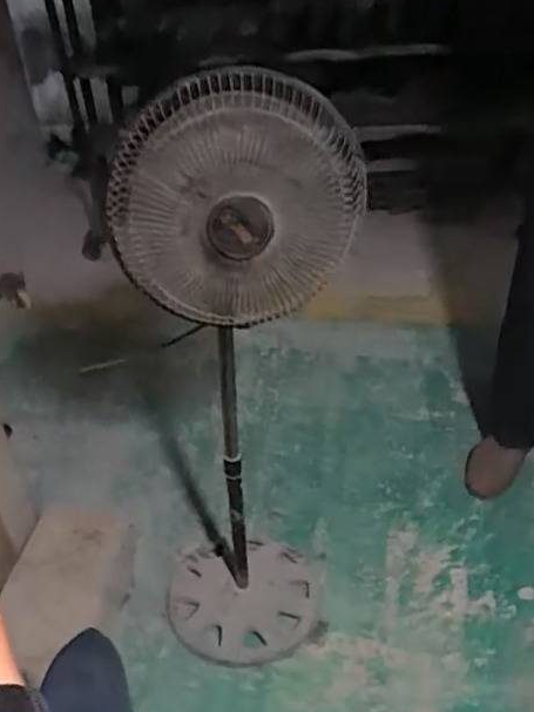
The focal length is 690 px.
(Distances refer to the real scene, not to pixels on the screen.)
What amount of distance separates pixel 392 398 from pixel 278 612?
2.457 feet

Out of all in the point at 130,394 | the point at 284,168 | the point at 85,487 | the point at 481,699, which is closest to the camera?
the point at 284,168

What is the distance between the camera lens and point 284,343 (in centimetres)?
196.0

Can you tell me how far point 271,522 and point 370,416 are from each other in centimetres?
45.8

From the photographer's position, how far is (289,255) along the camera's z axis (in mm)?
756

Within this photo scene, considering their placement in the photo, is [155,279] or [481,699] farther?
[481,699]

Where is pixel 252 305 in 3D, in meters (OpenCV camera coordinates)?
(-0.017, -0.055, 0.797)

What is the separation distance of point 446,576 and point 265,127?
101.7 centimetres

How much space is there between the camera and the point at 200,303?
0.803 meters

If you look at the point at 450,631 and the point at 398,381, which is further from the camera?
the point at 398,381

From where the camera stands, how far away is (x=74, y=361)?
76.94 inches

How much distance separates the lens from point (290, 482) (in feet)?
5.134

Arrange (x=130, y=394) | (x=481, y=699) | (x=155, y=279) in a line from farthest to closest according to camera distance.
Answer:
(x=130, y=394) > (x=481, y=699) > (x=155, y=279)

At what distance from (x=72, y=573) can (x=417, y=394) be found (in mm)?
1004

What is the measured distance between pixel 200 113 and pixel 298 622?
0.940 m

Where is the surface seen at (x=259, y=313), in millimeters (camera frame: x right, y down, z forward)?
(-9, -46, 805)

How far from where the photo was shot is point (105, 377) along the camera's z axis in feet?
6.244

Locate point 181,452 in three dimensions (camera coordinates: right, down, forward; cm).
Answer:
(-19.9, 22.4, 157.6)

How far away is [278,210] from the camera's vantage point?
0.713 m

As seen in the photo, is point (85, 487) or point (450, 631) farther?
point (85, 487)

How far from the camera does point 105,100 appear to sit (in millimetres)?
2107

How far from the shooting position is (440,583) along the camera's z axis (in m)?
1.352

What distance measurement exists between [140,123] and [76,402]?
4.383ft
